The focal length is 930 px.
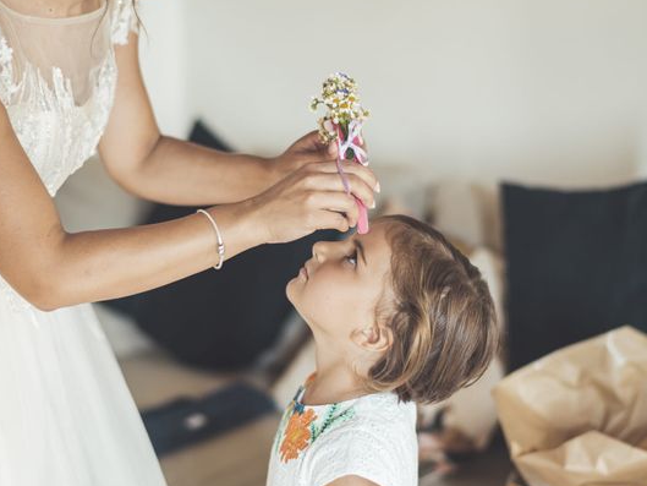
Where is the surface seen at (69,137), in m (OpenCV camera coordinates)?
(-0.38, -0.16, 1.40)

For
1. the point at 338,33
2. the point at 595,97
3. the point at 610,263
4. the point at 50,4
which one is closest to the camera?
the point at 50,4

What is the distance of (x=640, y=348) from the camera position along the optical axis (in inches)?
67.6

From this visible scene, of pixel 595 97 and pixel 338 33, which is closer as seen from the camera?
pixel 595 97

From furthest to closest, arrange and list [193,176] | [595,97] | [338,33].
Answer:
[338,33] → [595,97] → [193,176]

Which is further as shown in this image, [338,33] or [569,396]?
[338,33]

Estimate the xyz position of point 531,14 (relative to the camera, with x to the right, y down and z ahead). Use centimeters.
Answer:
(53, -59, 238)

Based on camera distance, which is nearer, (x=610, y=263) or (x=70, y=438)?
(x=70, y=438)

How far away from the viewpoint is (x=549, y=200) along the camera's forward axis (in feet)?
6.83

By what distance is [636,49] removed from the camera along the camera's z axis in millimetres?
2230

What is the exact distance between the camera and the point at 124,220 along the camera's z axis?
2814mm

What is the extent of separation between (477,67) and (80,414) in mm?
1513

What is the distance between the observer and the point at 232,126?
10.5 ft

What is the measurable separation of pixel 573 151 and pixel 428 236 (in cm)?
108

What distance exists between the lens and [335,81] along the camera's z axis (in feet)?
4.27

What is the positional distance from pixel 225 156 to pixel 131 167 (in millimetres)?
165

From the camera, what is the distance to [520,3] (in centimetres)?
239

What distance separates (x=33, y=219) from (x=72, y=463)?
44 centimetres

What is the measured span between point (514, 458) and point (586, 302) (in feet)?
1.58

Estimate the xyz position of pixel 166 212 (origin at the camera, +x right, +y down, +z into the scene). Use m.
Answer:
(-0.46, -0.09, 2.72)

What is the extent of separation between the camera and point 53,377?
144 cm

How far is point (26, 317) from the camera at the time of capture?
1.42 metres

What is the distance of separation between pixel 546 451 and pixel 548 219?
2.02 ft
